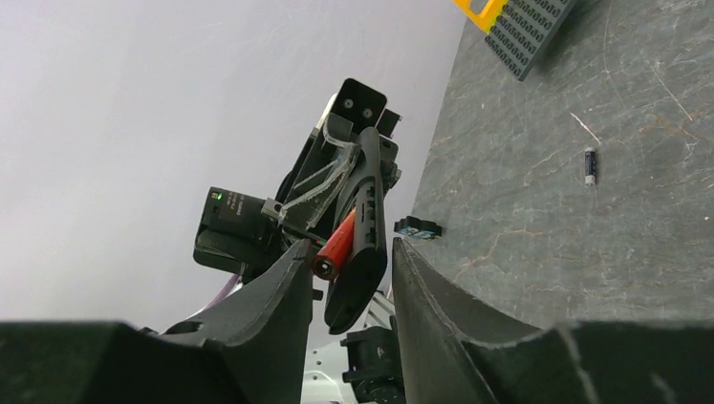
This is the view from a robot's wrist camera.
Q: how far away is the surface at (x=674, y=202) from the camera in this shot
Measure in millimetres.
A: Approximately 357 mm
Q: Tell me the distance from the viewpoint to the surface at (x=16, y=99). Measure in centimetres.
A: Approximately 65.2 cm
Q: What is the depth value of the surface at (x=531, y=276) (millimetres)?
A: Approximately 484 mm
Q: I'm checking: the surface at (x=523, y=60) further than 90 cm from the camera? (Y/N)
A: N
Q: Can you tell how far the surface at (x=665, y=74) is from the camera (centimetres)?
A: Approximately 39.7 cm
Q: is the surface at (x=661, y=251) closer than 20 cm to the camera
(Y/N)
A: N
